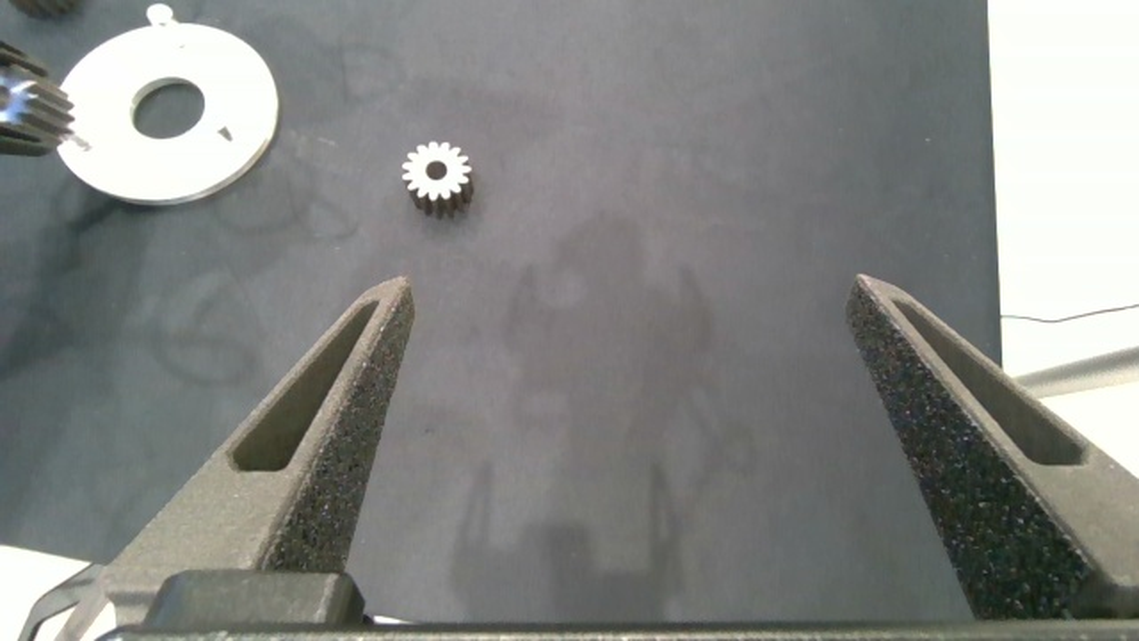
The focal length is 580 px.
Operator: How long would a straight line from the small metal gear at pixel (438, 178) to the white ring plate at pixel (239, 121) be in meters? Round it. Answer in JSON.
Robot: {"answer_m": 0.14}
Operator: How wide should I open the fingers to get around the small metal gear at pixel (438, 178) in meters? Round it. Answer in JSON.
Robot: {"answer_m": 0.04}
